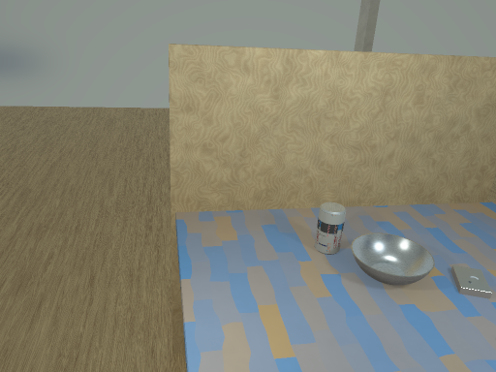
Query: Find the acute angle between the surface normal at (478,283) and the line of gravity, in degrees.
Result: 5
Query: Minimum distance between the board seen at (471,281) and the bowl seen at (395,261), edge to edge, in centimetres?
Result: 7.2
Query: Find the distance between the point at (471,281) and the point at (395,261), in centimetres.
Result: 17.2
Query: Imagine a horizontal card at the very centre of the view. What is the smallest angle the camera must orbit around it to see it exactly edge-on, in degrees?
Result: 23
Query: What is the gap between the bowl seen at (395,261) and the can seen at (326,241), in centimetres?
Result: 3.7
